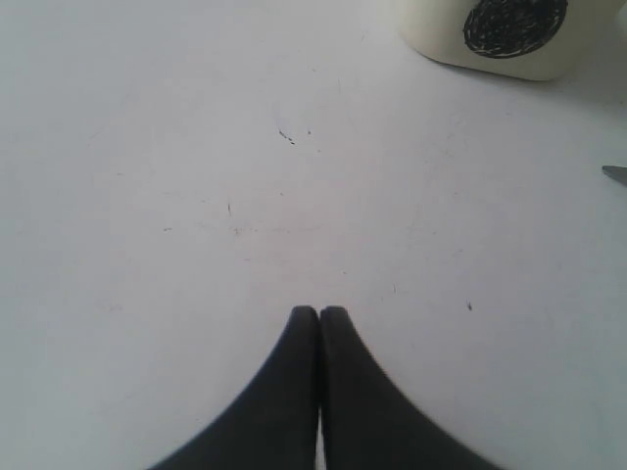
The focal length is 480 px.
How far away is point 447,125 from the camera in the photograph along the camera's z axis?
0.392 m

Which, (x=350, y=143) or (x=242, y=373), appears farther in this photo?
(x=350, y=143)

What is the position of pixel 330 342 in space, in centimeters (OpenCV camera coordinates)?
(0.4, 2.5, 9.5)

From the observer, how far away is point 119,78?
355 mm

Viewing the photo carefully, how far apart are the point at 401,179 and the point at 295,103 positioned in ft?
0.336

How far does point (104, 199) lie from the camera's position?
281 mm

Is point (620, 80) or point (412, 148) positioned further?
point (620, 80)

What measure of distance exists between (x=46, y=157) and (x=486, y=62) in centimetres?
35.9

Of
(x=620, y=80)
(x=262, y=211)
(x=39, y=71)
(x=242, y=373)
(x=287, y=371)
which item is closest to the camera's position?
(x=287, y=371)

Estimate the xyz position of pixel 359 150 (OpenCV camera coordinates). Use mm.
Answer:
(35, -46, 354)

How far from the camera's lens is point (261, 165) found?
0.325 meters

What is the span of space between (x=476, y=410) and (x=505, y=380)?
0.026 m

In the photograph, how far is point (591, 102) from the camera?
0.449 metres

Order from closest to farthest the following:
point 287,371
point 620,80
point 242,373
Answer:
point 287,371 → point 242,373 → point 620,80

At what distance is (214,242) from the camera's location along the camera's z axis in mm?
276

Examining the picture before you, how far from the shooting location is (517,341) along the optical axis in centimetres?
27.5

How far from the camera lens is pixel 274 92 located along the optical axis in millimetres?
378

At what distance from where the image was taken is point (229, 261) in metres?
0.269

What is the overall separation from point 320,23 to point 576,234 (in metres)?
0.281

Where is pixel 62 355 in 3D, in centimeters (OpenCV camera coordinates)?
(-11.0, 6.3, 21.4)

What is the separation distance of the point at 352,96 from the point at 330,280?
0.586 ft

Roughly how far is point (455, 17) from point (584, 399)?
30.4 cm

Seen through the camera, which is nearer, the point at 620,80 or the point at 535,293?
the point at 535,293
